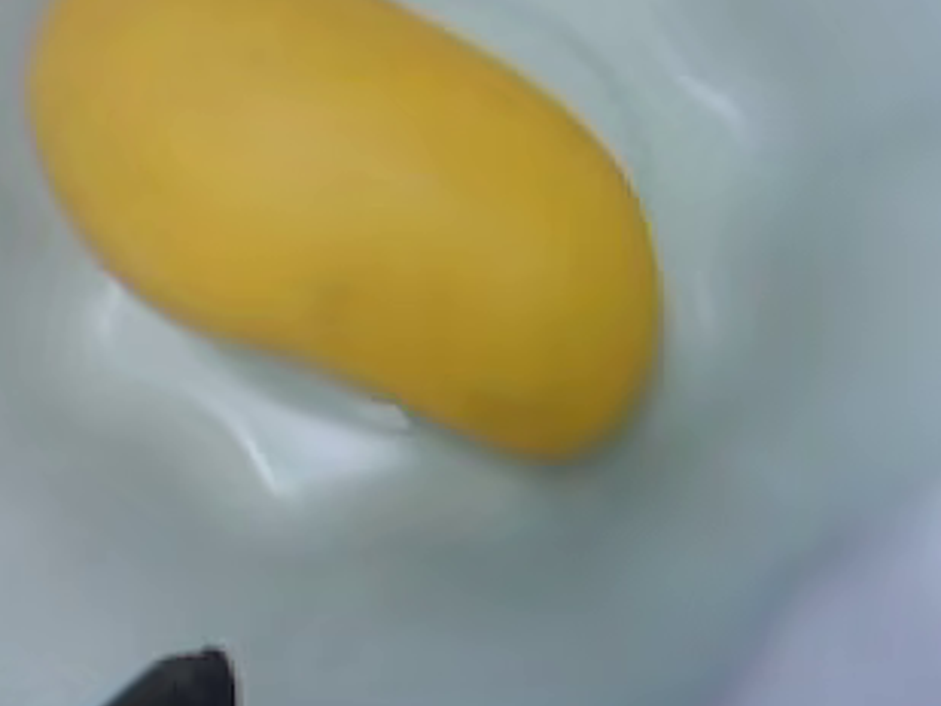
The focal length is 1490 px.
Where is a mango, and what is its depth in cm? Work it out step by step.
Pixel: (299, 165)
Opposite edges: (31, 57), (659, 307)
Size in the image = √((659 − 31)² + (307 − 57)²) = 676 px
Actual size ≈ 10.5 cm
Depth = focal length × actual size / size in the image = 1490 × 10.5 / 676 = 23.1 cm
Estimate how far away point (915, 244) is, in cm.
23.5
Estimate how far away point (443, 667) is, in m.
0.254
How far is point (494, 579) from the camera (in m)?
0.262
